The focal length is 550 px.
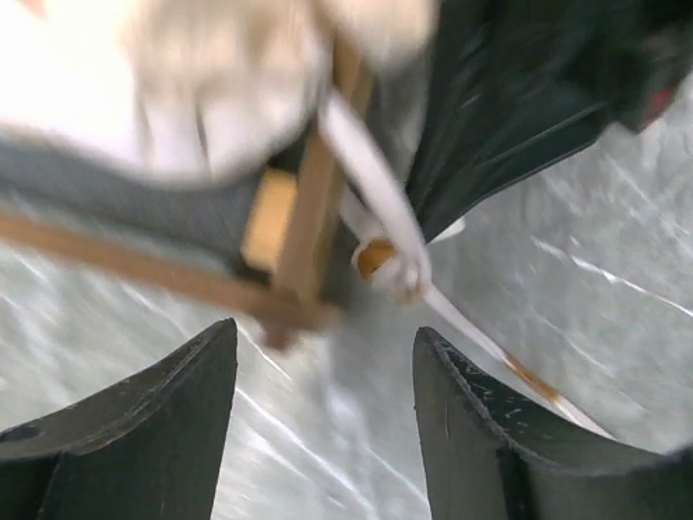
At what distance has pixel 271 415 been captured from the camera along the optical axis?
26.8 cm

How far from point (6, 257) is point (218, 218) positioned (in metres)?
0.158

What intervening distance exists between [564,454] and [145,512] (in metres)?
0.062

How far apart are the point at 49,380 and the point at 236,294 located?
0.557 feet

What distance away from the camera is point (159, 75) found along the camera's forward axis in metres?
0.140

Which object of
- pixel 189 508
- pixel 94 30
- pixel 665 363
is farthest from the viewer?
pixel 665 363

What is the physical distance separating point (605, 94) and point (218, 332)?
0.438 ft

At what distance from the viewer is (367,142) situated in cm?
17.8

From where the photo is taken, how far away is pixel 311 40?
0.529ft

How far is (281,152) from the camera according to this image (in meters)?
0.196

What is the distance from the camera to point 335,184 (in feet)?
0.606

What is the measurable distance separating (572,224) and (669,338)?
0.071m

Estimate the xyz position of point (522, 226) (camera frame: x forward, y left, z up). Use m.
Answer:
(0.269, -0.086, 0.016)

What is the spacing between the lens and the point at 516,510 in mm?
60

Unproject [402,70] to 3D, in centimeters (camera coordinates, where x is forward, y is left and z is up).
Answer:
(27.9, -2.8, 9.5)

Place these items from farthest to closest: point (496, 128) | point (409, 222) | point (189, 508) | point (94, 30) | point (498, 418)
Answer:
point (409, 222) > point (496, 128) > point (94, 30) > point (189, 508) > point (498, 418)

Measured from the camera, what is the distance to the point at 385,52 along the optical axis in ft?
0.544

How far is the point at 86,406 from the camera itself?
0.290 feet

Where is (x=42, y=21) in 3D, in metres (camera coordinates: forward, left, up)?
(0.127, 0.070, 0.055)

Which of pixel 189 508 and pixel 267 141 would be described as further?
pixel 267 141

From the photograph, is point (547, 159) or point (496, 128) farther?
point (547, 159)

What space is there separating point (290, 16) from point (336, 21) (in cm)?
1.7

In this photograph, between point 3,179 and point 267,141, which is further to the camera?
point 3,179
